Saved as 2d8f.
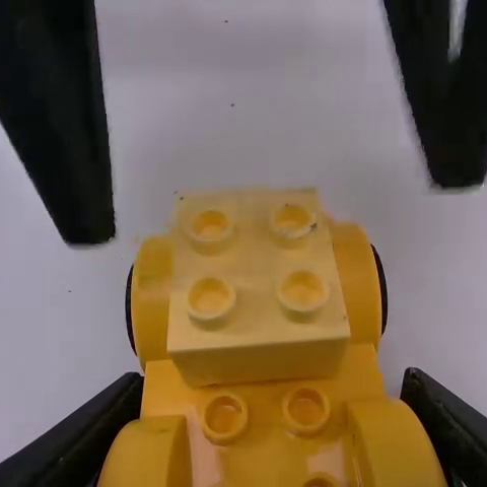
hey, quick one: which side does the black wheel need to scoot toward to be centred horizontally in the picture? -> Left.
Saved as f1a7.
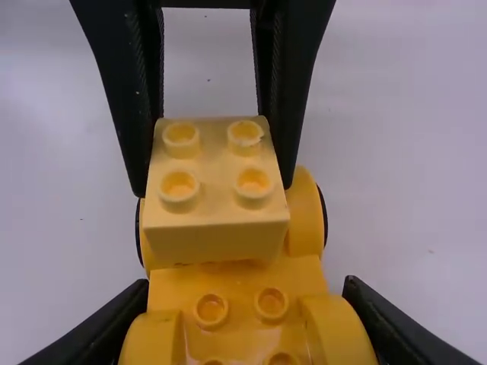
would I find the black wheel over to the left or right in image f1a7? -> Right.
